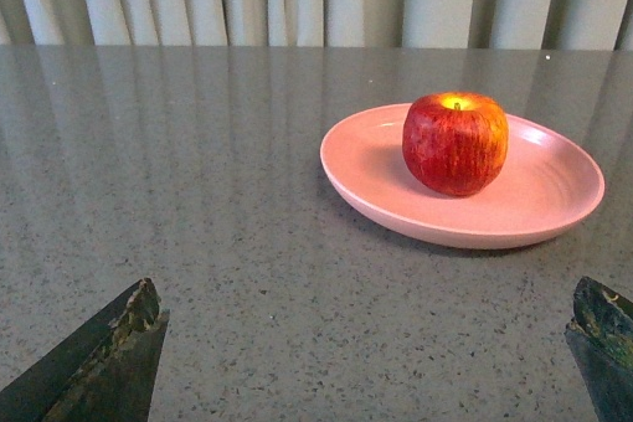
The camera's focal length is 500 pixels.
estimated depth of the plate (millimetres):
355
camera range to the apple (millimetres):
313
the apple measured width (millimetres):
67
